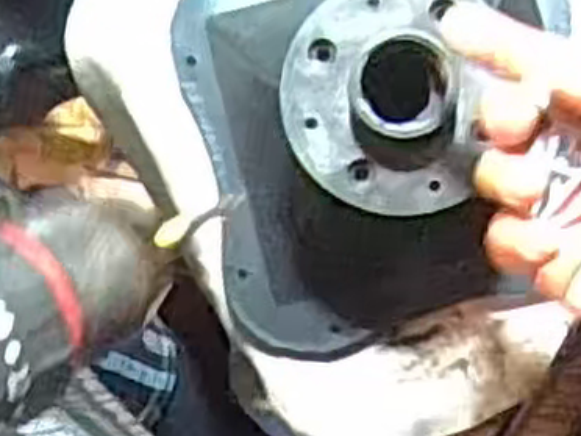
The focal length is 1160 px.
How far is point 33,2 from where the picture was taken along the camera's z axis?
0.687 m

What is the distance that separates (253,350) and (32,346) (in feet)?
0.959

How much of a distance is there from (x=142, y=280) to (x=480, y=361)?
0.278 m

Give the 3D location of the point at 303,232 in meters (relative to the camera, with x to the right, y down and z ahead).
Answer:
(0.006, 0.006, 0.527)

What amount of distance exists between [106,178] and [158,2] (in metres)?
0.259

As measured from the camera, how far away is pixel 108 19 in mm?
562

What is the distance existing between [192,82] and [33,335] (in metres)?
0.307

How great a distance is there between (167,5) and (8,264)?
1.060ft

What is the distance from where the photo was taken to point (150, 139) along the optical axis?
21.69 inches

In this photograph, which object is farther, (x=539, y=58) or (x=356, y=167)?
(x=356, y=167)

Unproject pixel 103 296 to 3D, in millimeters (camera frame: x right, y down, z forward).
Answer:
(-43, 18, 271)

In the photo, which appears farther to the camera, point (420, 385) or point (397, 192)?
point (420, 385)

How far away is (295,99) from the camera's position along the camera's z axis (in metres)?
0.468

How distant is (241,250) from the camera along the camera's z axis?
53.5 centimetres

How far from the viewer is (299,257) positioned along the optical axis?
1.733 feet

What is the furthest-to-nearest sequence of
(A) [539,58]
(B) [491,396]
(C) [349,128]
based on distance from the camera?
(B) [491,396] > (C) [349,128] > (A) [539,58]

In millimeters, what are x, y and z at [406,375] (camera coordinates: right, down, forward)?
(54, 73, 531)

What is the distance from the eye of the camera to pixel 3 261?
25.3cm

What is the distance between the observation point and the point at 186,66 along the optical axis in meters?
0.545

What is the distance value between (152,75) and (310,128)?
116 mm

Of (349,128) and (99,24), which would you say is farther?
(99,24)

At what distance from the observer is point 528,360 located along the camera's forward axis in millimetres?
515

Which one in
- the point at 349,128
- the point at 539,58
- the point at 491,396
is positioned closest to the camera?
the point at 539,58
